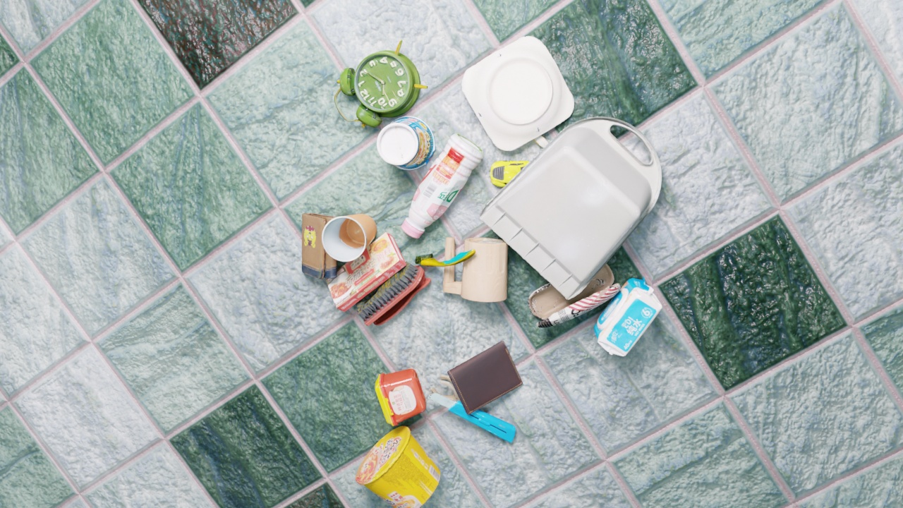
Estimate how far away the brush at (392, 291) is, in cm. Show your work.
Edge pixels: (362, 319), (424, 271)
True span parallel to the image plane: about 14.6 cm
Apparent span = sqrt((424 - 362)^2 + (319 - 271)^2) = 78 px
Focal length: about 650 px
Distance from the camera = focal length * true span / apparent span = 650 * 14.6 / 78 = 121.7 cm
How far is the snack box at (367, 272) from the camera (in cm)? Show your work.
Edge pixels: (331, 297), (398, 247)
True span parallel to the image plane: about 15.4 cm
Apparent span = sqrt((398 - 331)^2 + (297 - 247)^2) = 84 px
Distance from the camera = focal length * true span / apparent span = 650 * 15.4 / 84 = 119.2 cm
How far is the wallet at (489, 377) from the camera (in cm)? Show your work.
Edge pixels: (456, 393), (513, 361)
True span parallel to the image plane: about 12.2 cm
Apparent span = sqrt((513 - 456)^2 + (393 - 361)^2) = 65 px
Distance from the camera = focal length * true span / apparent span = 650 * 12.2 / 65 = 122.0 cm
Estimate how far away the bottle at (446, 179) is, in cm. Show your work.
Edge pixels: (470, 141), (407, 235)
True span parallel to the image plane: about 20.1 cm
Apparent span = sqrt((470 - 407)^2 + (235 - 141)^2) = 113 px
Distance from the camera = focal length * true span / apparent span = 650 * 20.1 / 113 = 115.6 cm
